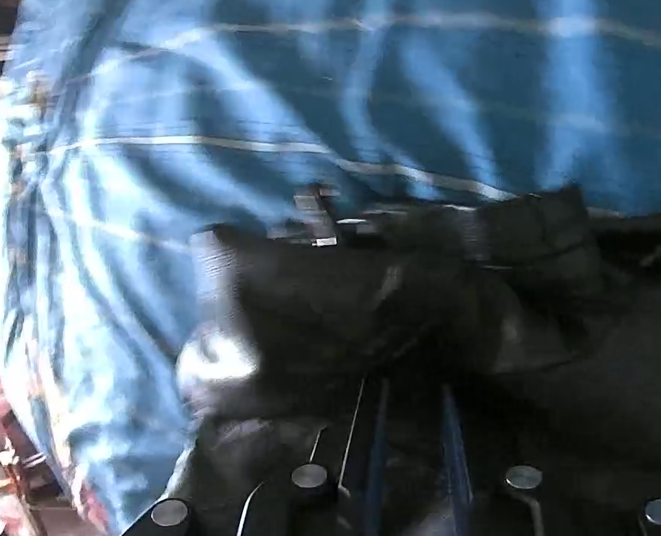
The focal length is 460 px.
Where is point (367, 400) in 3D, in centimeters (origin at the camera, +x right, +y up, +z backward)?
(0.8, -3.2, -10.9)

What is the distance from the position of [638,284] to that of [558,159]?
5.2cm

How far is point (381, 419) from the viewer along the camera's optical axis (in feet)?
0.334

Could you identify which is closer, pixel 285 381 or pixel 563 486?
pixel 563 486

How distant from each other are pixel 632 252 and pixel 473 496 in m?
0.092

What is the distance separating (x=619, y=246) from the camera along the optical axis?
4.60 inches

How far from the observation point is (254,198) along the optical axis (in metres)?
0.221

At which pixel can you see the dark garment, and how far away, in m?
[640,361], 0.106 m

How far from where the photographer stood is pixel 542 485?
6.8 centimetres

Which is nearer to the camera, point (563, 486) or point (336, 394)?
point (563, 486)

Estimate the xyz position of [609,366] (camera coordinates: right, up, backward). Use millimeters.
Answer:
(77, -28, -108)

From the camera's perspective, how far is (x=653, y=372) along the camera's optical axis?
0.343ft

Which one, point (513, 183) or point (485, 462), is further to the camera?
point (513, 183)

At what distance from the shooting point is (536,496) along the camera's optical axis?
0.066 m

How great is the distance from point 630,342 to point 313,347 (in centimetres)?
8.8

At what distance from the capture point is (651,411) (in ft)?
0.336

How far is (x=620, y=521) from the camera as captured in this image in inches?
2.34

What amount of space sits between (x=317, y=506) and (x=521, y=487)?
3.6 cm
